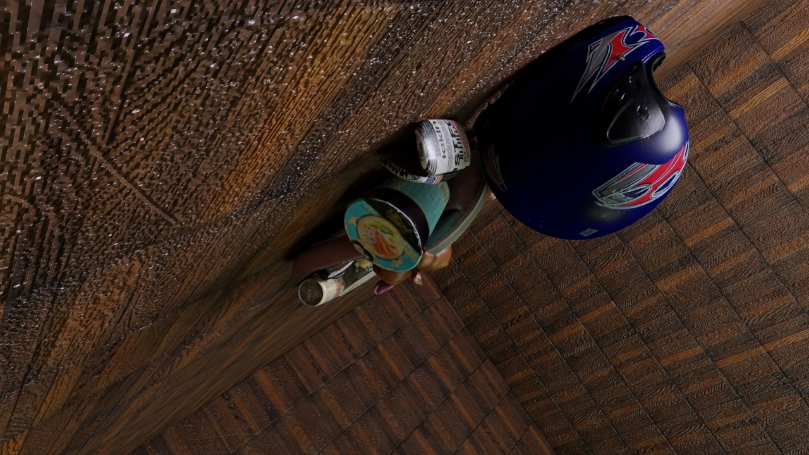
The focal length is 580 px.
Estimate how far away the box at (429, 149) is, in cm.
68.9
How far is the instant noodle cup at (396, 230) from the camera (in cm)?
75.0
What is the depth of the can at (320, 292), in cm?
117.8
